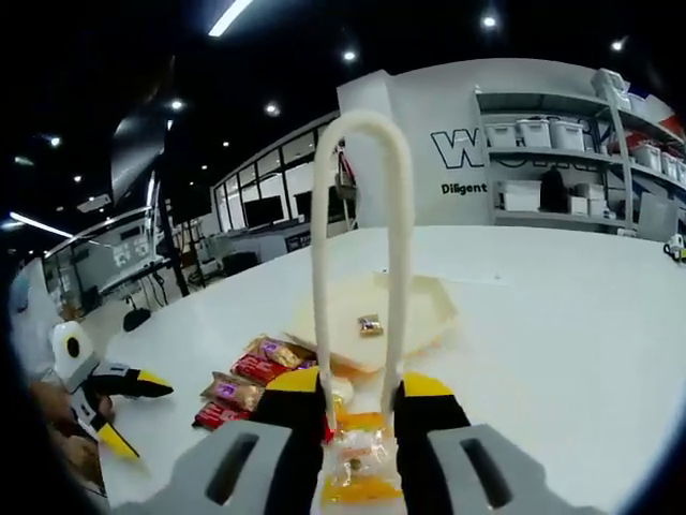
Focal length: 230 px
The surface at <512, 388> and the surface at <377, 181> sit about 2.55 m from each other.
The distance between the lens and the surface at <192, 416> is 0.15 m.
Taking depth into account, the surface at <432, 244> and the surface at <243, 247> are 2.50 m apart.
The surface at <243, 247> appears at a camera distance of 2.55 m.
The distance from the camera to the surface at <475, 132> is 1.88 m.
The actual distance between the surface at <475, 132> and the surface at <192, 416> is close to 2.80 m.
